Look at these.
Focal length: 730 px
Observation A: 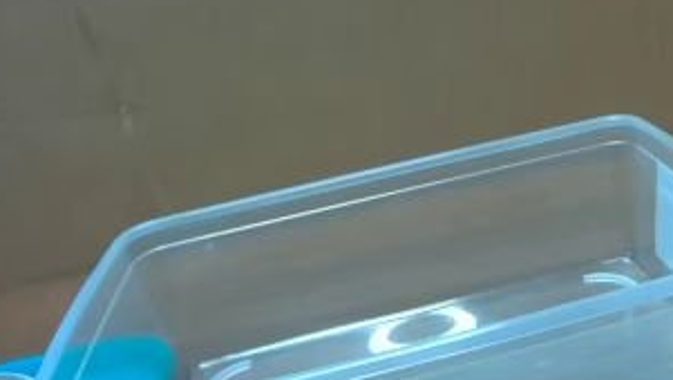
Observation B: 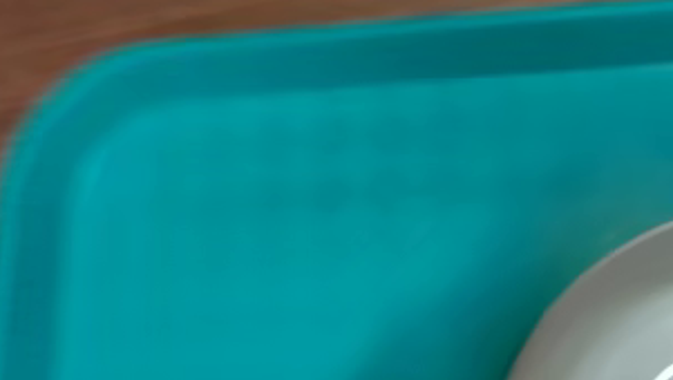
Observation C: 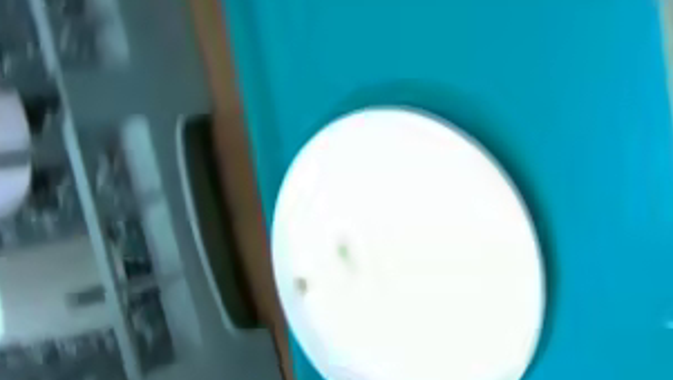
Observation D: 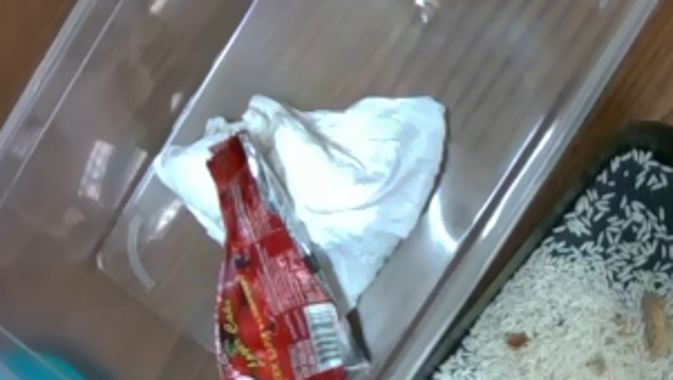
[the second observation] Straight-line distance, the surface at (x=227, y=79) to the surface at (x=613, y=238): 5 in.
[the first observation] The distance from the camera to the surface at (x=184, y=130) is 24 in.
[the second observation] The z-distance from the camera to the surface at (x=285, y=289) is 9 in.
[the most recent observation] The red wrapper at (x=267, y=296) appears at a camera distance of 14 in.
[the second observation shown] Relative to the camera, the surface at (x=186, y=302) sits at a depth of 9 in.
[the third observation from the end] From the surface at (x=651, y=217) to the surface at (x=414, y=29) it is 3 in.
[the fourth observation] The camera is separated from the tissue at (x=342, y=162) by 14 in.
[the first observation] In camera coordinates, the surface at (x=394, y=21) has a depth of 23 in.
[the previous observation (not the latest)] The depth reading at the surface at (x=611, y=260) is 14 in.
